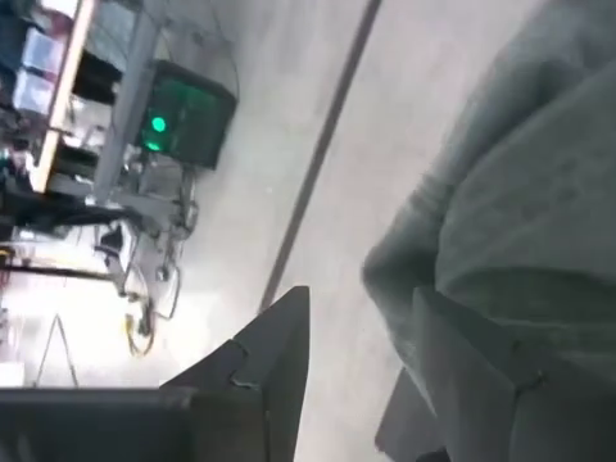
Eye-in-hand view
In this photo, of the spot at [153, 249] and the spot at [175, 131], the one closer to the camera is the spot at [175, 131].
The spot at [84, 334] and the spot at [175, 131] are 2.30 m apart.
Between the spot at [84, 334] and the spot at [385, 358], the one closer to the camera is the spot at [385, 358].
